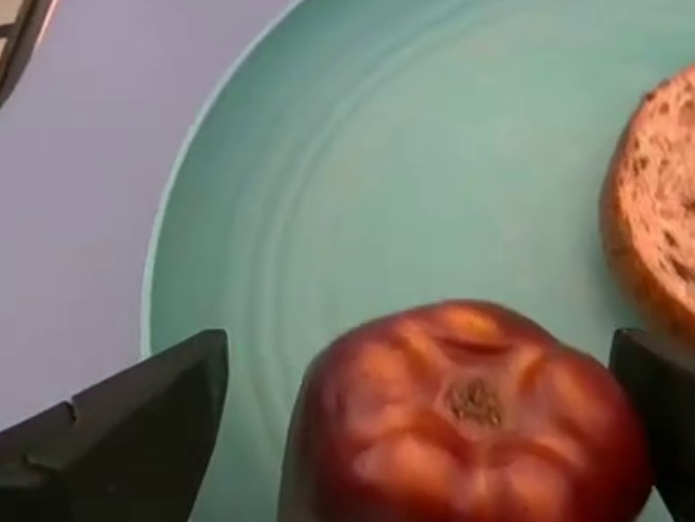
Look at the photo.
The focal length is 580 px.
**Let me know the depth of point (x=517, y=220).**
Around 16.2 centimetres

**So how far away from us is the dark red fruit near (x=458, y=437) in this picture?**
Around 7.0 centimetres

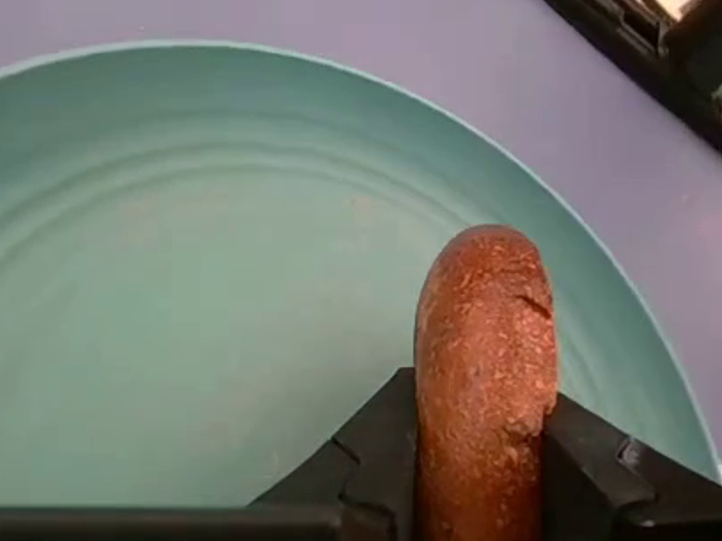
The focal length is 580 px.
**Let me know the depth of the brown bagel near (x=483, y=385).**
Around 8.2 centimetres

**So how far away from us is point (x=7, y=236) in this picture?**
Around 14.3 centimetres

